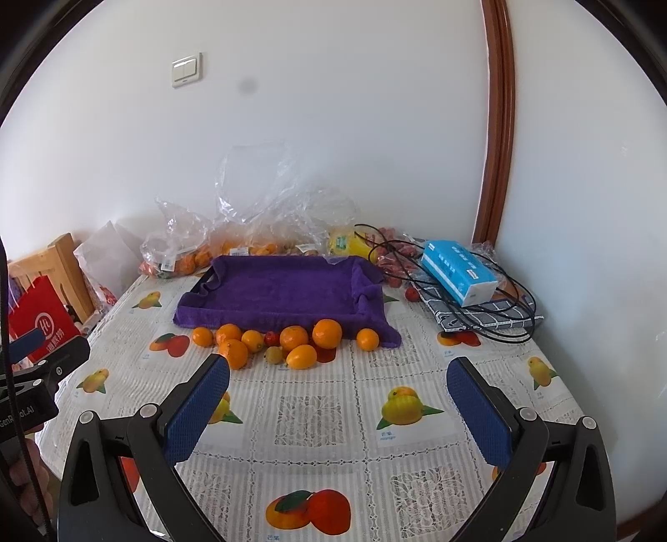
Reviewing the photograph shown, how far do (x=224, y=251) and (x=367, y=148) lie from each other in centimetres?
43.1

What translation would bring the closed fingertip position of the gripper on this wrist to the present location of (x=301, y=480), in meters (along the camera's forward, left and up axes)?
(0.076, 0.039, -0.165)

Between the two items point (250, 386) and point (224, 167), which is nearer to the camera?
point (250, 386)

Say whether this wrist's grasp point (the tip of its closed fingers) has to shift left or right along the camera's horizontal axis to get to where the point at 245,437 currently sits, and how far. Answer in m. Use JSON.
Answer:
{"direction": "left", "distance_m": 0.108}

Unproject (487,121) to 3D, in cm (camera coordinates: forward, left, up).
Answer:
(50.6, -40.3, 43.8)

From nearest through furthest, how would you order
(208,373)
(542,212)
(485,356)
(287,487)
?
(208,373) → (287,487) → (485,356) → (542,212)

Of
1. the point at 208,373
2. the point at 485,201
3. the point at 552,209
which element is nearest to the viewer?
the point at 208,373

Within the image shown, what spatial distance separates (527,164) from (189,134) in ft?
2.82

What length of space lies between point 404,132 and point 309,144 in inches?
9.36

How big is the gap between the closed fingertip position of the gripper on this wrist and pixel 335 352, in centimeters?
25.2

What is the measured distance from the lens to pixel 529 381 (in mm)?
291

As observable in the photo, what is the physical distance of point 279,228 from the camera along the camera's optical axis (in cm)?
54.7

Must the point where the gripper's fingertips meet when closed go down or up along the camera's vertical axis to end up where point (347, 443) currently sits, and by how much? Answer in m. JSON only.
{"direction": "down", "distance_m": 0.139}

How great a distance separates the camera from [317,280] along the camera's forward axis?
1.760ft

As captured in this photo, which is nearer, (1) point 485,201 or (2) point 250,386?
(2) point 250,386

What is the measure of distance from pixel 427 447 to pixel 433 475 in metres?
0.04

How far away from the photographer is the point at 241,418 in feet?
0.88

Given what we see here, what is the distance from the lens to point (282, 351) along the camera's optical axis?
0.36 metres

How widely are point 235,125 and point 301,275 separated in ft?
1.36

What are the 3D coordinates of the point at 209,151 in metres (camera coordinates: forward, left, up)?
(0.543, 0.335, 0.344)

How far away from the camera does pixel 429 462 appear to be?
0.22m

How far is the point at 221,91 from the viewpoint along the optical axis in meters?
0.46

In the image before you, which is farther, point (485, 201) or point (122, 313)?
point (485, 201)

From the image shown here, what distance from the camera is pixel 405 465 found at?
0.715ft

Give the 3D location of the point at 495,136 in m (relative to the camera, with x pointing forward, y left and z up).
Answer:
(0.496, -0.411, 0.385)

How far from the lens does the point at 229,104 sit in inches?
18.84
